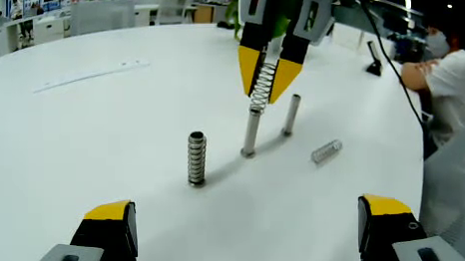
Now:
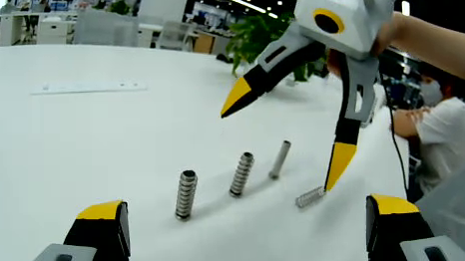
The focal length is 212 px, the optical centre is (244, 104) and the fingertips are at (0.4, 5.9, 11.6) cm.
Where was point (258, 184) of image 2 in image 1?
[271, 142]
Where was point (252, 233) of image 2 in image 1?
[269, 193]
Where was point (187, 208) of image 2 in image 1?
[199, 173]
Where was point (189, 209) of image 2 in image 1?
[201, 174]
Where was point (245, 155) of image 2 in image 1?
[253, 112]
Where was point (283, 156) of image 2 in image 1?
[294, 111]
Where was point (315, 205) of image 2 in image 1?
[331, 159]
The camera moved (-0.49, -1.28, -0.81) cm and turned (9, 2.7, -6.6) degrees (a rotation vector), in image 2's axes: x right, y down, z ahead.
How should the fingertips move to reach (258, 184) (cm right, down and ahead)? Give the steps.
Match in image 1: (271, 142)
Lens distortion: small
Without the rotation = (271, 142) rotated by (-9, -2.7, 6.6) degrees = (255, 180)
Disparity in y = 180 − 184 = -4 px, too small to triangulate
Depth by eye ≈ 26.9 cm
Right of the camera ≈ 2.0 cm
Down from the camera ≈ 10.8 cm
Offset = (right, down, depth) − fingertips = (2.0, 10.8, 26.9) − (0.4, 5.9, 11.6) = (1.6, 4.9, 15.3) cm
Would the fingertips close on that exact spot? no
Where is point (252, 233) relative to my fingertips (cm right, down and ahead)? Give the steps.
Match in image 1: (269, 193)
Lens distortion: too large to triangulate
Depth by eye ≈ 18.7 cm
Right of the camera ≈ 0.9 cm
Down from the camera ≈ 13.2 cm
Offset = (right, down, depth) − fingertips = (0.9, 13.2, 18.7) − (0.4, 5.9, 11.6) = (0.5, 7.3, 7.1) cm
Would the fingertips close on that exact spot? no
